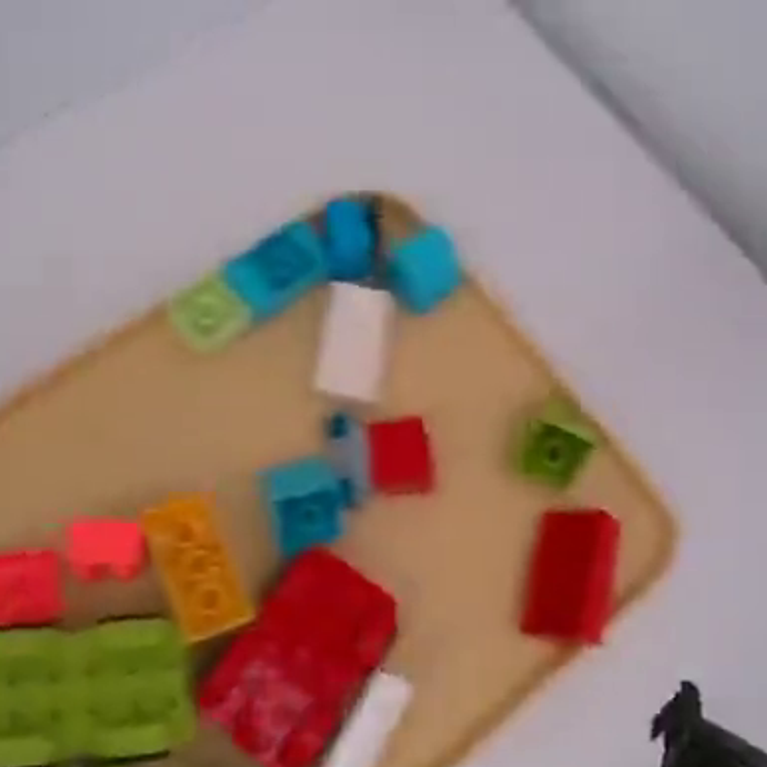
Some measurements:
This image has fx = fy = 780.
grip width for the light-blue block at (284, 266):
3.5 cm
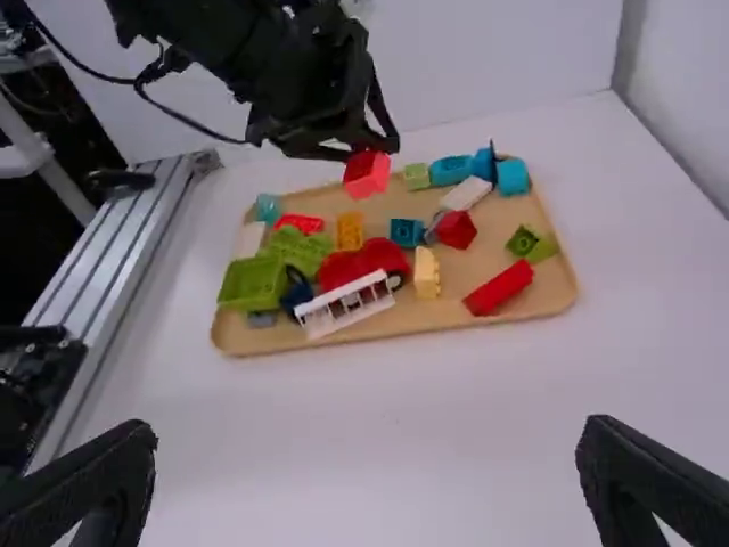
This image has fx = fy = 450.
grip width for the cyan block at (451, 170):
5.3 cm
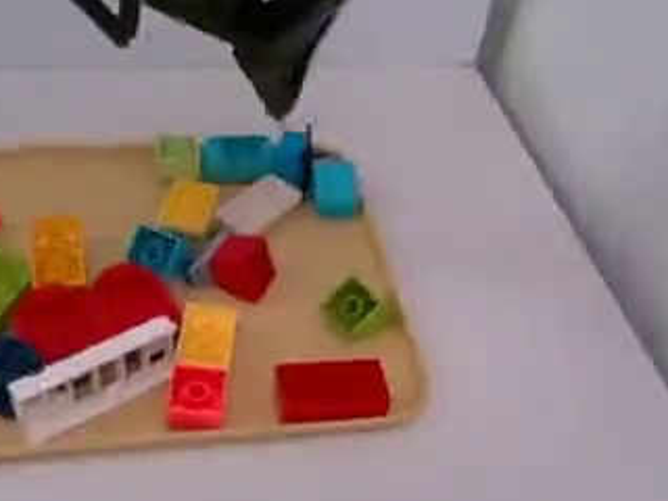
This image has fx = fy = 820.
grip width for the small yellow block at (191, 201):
3.5 cm
